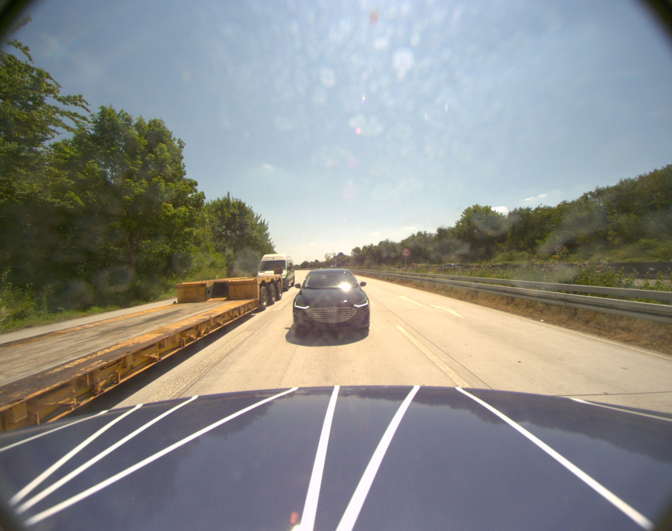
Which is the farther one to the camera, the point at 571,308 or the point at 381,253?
the point at 381,253

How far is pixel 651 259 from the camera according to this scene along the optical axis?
15696 millimetres

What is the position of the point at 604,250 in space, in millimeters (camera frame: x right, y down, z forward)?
(21744, -1430, 19186)

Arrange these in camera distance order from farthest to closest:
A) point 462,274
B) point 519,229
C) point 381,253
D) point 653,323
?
point 381,253 > point 519,229 > point 462,274 > point 653,323

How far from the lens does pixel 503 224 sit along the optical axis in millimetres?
33742

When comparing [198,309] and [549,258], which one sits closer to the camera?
[198,309]

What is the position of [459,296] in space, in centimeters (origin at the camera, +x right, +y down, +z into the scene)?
(536, 123, 1040)

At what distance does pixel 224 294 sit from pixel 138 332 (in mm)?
3807

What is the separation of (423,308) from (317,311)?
533cm

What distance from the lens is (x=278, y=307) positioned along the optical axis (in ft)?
32.2

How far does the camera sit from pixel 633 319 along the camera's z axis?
449 centimetres

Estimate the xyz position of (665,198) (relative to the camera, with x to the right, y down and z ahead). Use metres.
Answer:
(23.32, -4.97, 16.76)

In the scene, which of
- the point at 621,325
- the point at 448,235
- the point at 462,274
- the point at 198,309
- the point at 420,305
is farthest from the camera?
the point at 448,235

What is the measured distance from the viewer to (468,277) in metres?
11.9

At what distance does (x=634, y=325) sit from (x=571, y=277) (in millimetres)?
2923

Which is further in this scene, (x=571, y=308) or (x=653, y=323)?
(x=571, y=308)

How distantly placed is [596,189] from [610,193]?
111 centimetres

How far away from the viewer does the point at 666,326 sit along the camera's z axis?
4019 millimetres

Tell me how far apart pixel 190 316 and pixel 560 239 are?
31.3 meters

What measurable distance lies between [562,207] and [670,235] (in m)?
9.33

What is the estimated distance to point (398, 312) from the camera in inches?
321

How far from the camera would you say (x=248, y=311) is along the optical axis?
7.14 metres

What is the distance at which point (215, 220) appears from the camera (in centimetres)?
3267
